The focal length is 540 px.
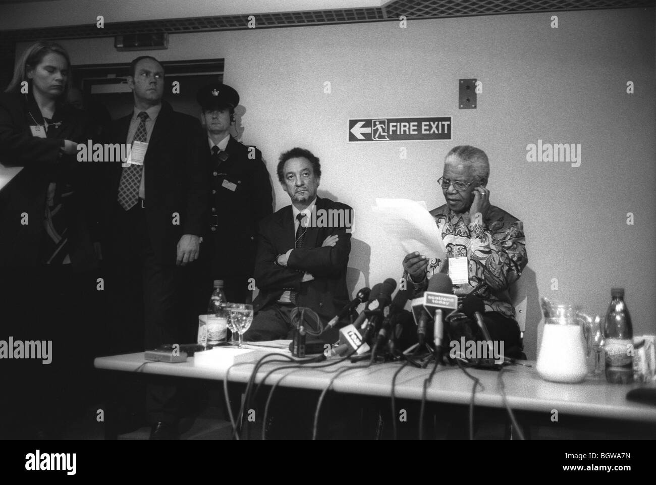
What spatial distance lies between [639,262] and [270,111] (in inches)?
92.9

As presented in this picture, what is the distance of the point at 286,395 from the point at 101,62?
2.98 meters

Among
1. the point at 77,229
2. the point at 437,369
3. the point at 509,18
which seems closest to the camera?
the point at 437,369

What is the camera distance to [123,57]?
12.0ft

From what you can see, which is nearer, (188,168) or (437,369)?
(437,369)

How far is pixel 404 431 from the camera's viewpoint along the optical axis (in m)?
1.79

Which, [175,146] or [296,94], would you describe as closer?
[175,146]

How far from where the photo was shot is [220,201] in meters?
3.20

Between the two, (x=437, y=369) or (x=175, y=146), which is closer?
(x=437, y=369)

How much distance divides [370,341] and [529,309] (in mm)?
1835

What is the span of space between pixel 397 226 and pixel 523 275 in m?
1.39

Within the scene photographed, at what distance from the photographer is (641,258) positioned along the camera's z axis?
9.80ft

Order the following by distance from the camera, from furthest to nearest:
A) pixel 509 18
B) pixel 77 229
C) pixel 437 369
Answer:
pixel 509 18
pixel 77 229
pixel 437 369

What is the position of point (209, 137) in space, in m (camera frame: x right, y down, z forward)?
(-0.72, -0.64, 3.28)

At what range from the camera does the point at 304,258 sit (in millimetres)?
2820

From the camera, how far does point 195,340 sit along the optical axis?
3.21m

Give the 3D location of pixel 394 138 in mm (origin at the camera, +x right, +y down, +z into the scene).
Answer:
(410, -640, 3311)

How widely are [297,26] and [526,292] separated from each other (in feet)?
7.12

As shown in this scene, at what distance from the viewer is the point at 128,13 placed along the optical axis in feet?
11.4

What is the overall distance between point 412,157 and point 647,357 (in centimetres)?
209

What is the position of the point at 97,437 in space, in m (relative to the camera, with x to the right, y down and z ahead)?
(-1.10, 0.93, 2.58)

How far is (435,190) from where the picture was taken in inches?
128

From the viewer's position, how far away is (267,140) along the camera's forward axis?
3488mm
